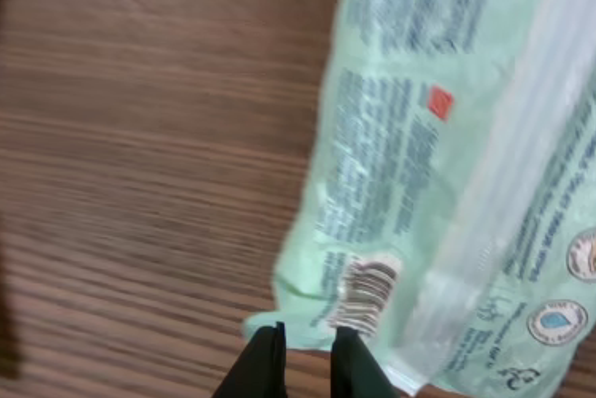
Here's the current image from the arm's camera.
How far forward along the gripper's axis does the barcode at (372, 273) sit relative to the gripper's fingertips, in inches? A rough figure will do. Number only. 1
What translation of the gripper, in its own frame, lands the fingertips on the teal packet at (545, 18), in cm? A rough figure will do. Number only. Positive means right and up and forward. +4, +6, +2
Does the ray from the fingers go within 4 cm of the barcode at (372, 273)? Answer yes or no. Yes.
